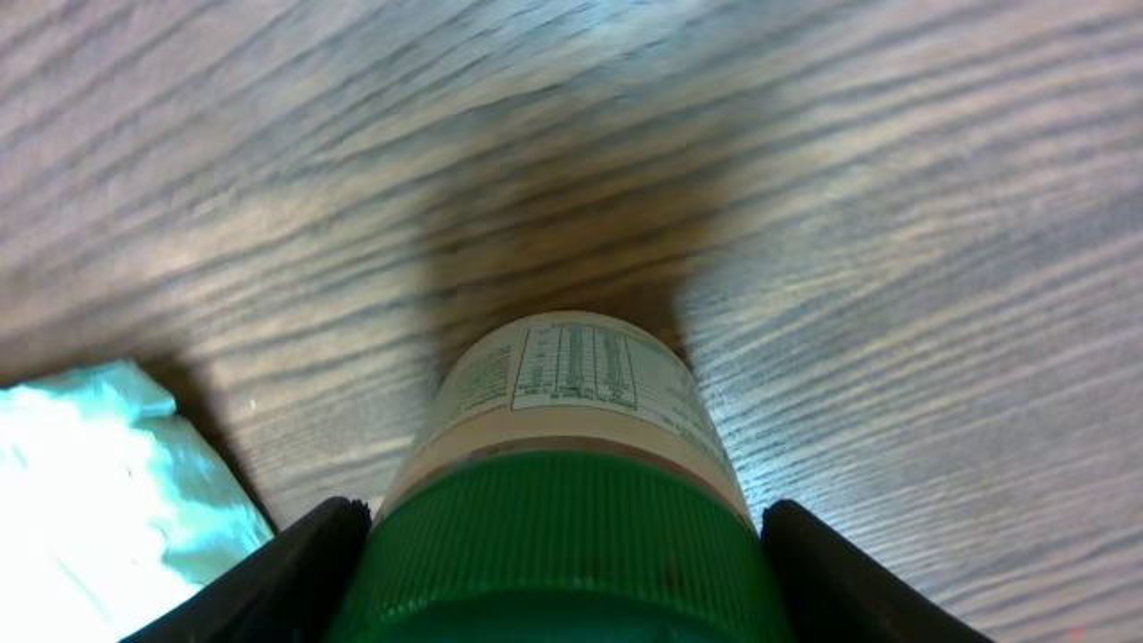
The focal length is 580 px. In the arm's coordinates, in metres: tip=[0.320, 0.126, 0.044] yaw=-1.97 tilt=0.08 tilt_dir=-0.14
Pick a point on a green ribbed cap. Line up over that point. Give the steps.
Green ribbed cap: pixel (561, 545)
Going straight down, the gripper lands at: (571, 387)
Offset right in the image ~ 0.000 m
Offset up in the image ~ 0.020 m (measured in the arm's xy plane; from this camera angle, the point appears below the landing spot)
Image right, in the arm's axes = (cos(yaw), sin(yaw)) = (cos(-1.97), sin(-1.97)) = (-0.389, -0.921)
Image up, in the arm's axes = (-sin(yaw), cos(yaw)) = (0.921, -0.389)
Move = offset right * image right + offset up * image up = 0.000 * (-0.389, -0.921) + 0.020 * (0.921, -0.389) = (0.018, -0.008) m
Target = tip + move = (0.320, 0.126) + (0.018, -0.008) = (0.338, 0.118) m
Distance to move = sqrt(0.018**2 + (-0.008)**2) = 0.01970 m
Lined up before moving (within 0.02 m)? 0.01970 < 0.02, so yes
